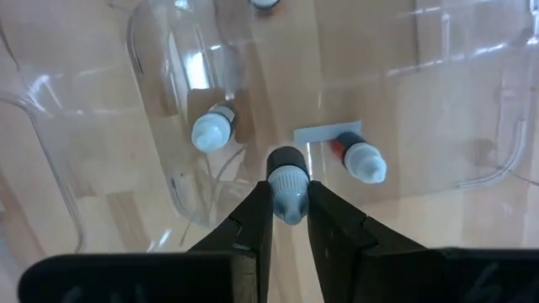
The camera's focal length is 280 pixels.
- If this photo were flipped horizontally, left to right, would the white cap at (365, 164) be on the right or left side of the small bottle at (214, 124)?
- left
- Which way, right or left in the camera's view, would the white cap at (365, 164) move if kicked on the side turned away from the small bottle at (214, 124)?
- left
